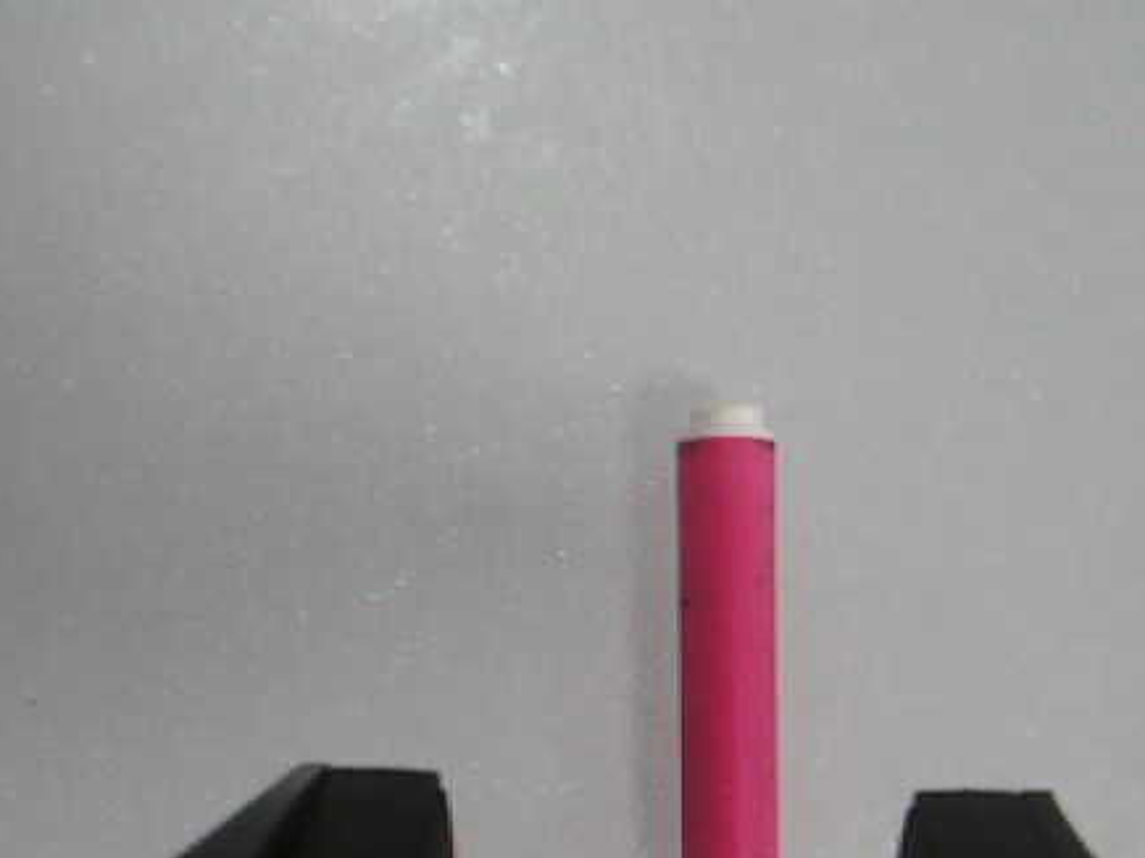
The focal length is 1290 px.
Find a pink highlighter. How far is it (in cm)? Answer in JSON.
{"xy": [727, 459], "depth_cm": 19.4}
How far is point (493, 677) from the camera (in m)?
0.21
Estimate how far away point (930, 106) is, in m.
0.21
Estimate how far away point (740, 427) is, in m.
0.20
